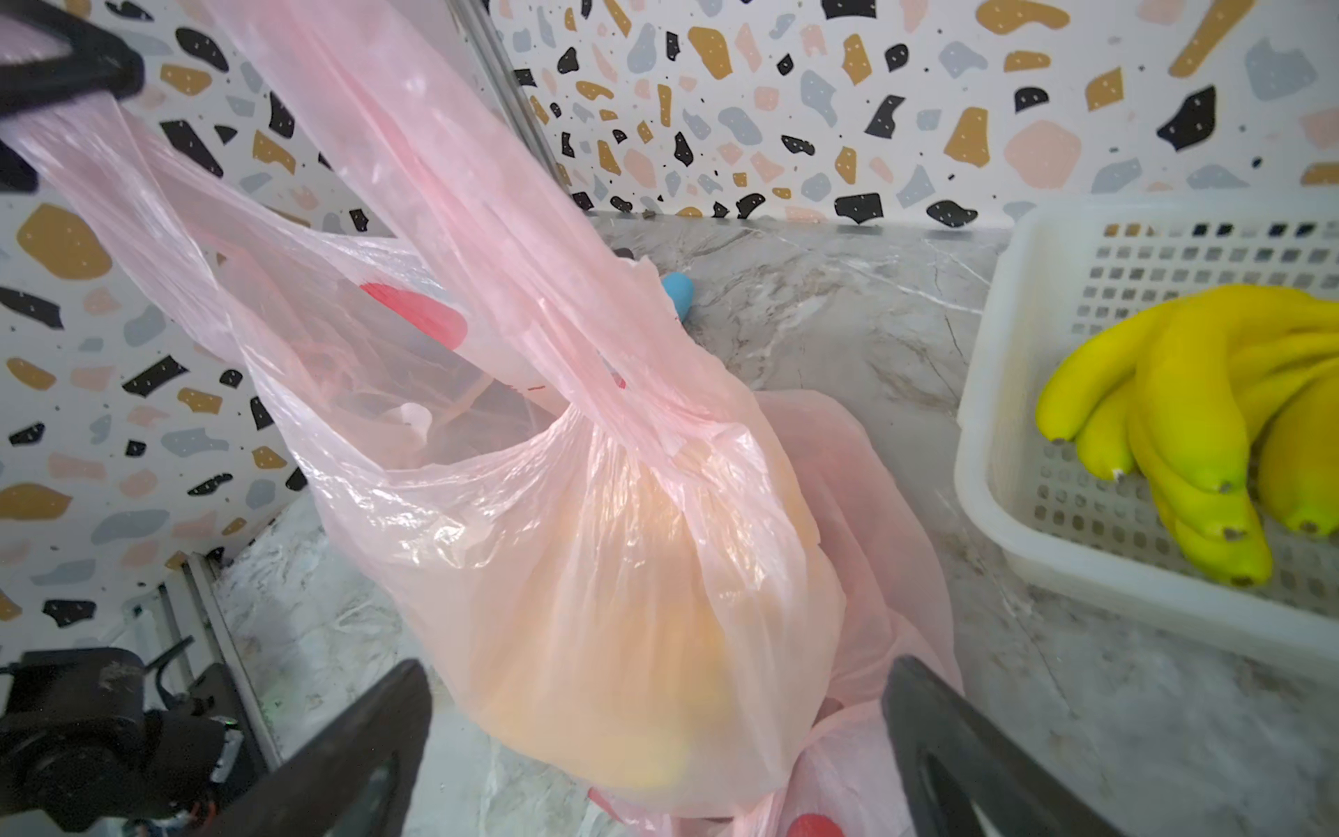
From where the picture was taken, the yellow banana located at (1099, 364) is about 30 cm away.
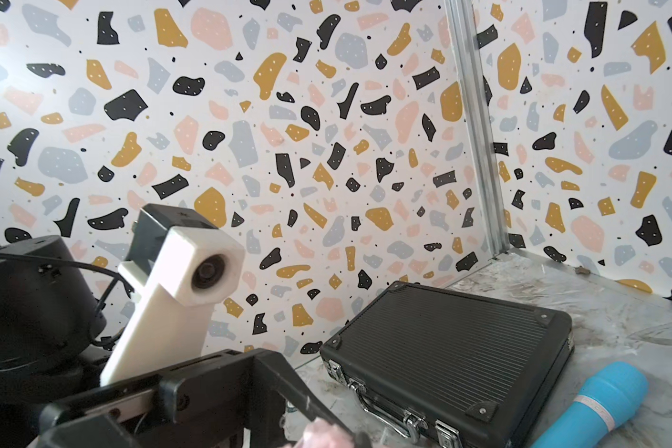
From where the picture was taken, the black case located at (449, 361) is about 40 cm away.
